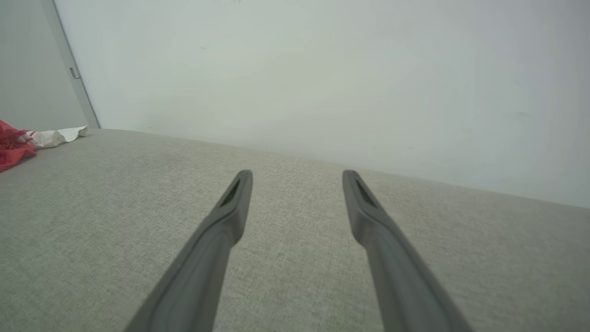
[request] Calculate the distance from the pale wall near (322, 68) to the point at (481, 72).
(a) 571 mm (b) 277 mm
[reply] b
[request] What's the camera's distance to the pale wall near (322, 68)?
(a) 290 mm (b) 455 mm (c) 714 mm
[reply] b
[request] Now determine: the point at (475, 246) or the point at (384, 299), which is farther from the camera?
(a) the point at (475, 246) (b) the point at (384, 299)
[reply] a
[request] how far past the point at (255, 215) is the point at (481, 72), depth-wise
(a) 149 mm (b) 247 mm (c) 678 mm (d) 409 mm
[reply] a
[request] Estimate the distance from the camera to the point at (132, 181).
(a) 456 mm (b) 271 mm
[reply] b
[request] Check whether the distance from the camera to the point at (291, 174) is below 500 mm.
(a) No (b) Yes
[reply] b
[request] How far is the point at (291, 174) located from the point at (132, 181)?
(a) 103 mm (b) 197 mm (c) 375 mm
[reply] b
